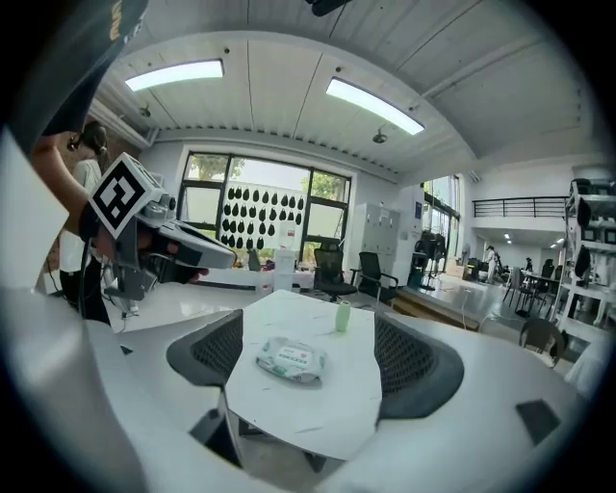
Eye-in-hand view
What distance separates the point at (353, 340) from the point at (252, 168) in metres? 3.08 meters
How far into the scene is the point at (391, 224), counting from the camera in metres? 2.63 meters
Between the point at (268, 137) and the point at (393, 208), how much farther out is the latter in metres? 0.71 meters
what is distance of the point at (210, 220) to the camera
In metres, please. 2.55 meters
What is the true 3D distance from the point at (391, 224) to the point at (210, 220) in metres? 3.57 meters
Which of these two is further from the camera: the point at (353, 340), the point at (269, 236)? the point at (269, 236)
